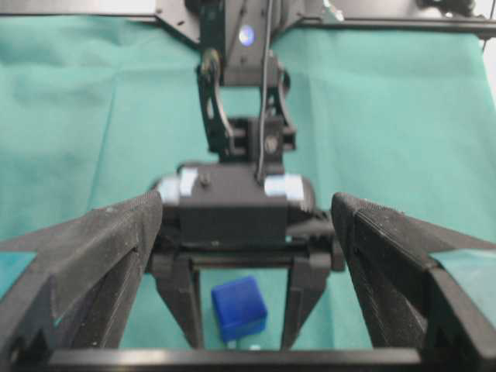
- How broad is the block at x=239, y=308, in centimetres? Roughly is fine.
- 4 cm
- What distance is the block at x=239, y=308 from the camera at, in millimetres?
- 391 mm
